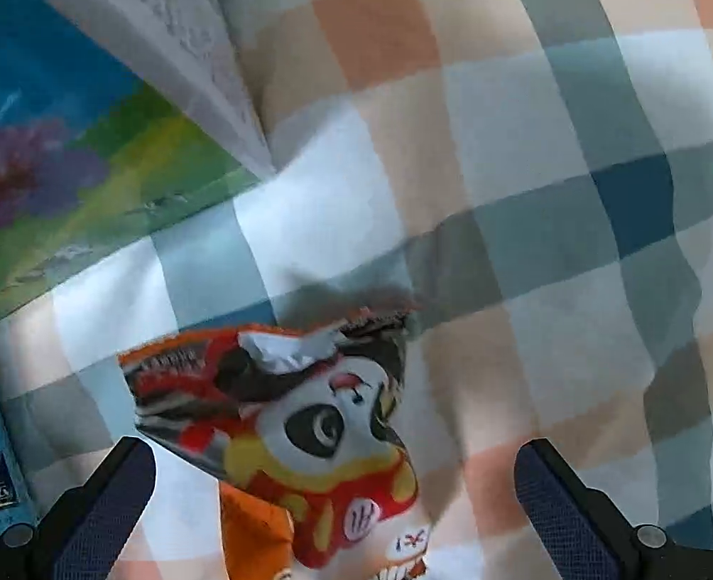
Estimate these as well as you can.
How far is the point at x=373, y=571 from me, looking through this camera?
Approx. 9.0 cm
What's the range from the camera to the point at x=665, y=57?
Approx. 10.1 cm
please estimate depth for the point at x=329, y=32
Approx. 10.4 cm
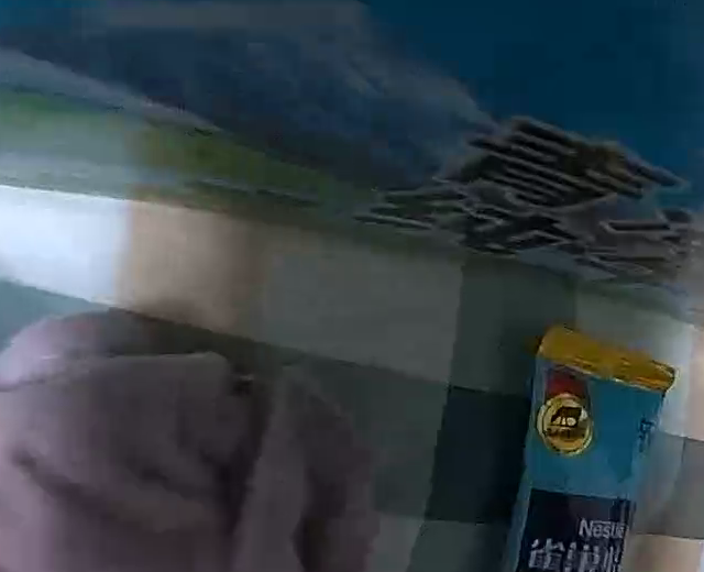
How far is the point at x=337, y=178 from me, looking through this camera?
Approx. 9.5 cm
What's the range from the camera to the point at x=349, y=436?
Approx. 12.1 cm
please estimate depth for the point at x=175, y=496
Approx. 10.5 cm
